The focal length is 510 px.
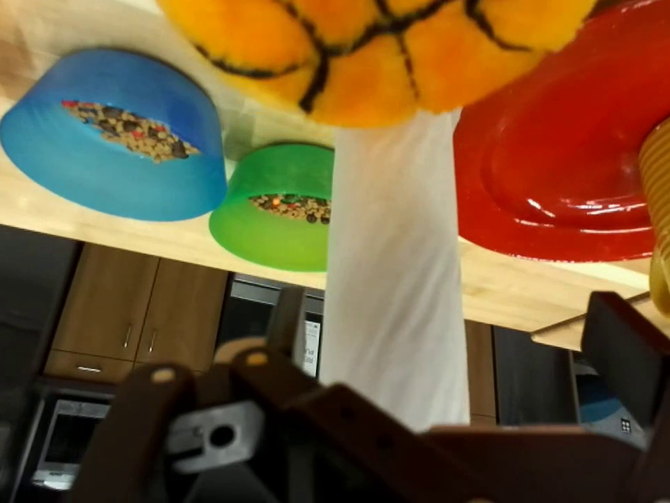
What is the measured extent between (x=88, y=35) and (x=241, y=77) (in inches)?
7.04

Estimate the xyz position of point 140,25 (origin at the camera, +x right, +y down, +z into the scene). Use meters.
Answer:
(-0.099, -0.115, 0.264)

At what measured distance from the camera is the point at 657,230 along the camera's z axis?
0.28m

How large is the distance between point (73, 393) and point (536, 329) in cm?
215.1

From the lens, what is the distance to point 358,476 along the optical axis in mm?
78

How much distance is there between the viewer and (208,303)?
8.284 ft

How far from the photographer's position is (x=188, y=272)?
2.60 metres

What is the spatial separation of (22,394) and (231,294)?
951 millimetres

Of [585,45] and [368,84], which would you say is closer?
[368,84]

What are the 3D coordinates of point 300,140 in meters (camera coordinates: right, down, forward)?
(-0.022, -0.072, 0.335)

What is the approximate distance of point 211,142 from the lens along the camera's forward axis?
28.7 cm

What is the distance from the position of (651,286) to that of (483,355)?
107.40 inches

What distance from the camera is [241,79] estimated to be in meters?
0.14

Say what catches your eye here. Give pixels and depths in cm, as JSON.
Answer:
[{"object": "roll", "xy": [396, 265], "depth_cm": 18.0}]

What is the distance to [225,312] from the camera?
2.49 meters

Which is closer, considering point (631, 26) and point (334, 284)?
point (334, 284)

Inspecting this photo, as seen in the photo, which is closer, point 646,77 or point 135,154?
point 646,77

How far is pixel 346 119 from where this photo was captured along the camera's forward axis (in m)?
0.16
